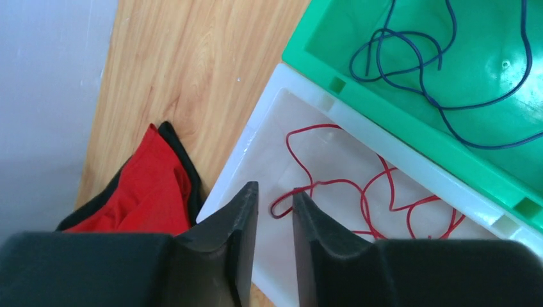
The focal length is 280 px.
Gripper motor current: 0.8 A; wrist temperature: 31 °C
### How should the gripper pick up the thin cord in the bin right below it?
Pinch a raised loop and lift slowly to avoid snagging.

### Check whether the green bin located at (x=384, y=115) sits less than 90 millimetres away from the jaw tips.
Yes.

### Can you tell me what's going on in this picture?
Dark gripper fingers hover over a white bin holding a red cord, with a green bin holding a dark blue cord beside it and a red and black cloth on a wood-look surface.

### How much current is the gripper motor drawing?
0.8 A

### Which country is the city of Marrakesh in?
Morocco

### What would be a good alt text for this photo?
A robot gripper above two open bins with cords inside, next to a bunched-up cloth.

